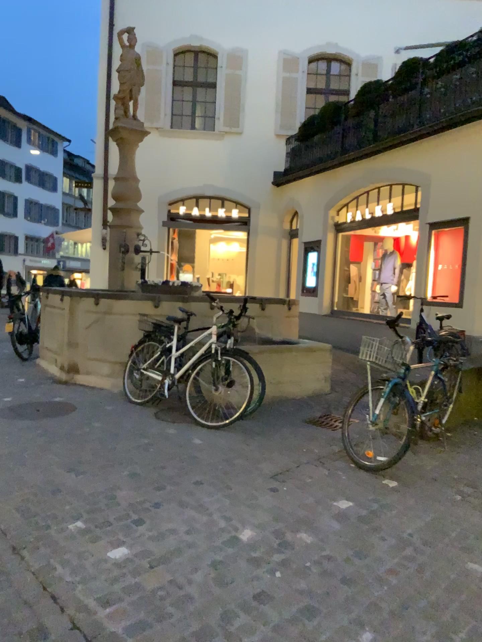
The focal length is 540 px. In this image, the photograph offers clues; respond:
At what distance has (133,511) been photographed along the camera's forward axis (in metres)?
3.06

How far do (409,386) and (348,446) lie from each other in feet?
2.10

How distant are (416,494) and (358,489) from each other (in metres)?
0.36

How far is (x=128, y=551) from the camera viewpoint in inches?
104

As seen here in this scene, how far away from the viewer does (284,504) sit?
10.5ft

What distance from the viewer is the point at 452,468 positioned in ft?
12.5

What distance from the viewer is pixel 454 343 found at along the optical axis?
414cm

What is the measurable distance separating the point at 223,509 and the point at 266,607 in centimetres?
91

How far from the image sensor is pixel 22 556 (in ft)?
8.43

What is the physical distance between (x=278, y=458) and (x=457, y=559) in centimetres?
155

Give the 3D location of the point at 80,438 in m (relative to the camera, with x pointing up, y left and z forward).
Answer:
(-0.99, 1.27, 4.25)

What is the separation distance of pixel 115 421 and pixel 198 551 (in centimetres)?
226

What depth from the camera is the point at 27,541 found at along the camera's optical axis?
2.72 m

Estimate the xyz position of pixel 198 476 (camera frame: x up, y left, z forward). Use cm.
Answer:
(-109, 28, 359)

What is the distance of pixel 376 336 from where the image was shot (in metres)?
4.07

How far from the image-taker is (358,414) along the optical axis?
3998 millimetres

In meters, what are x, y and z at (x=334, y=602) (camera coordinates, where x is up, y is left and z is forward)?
(-1.22, -0.40, 2.27)
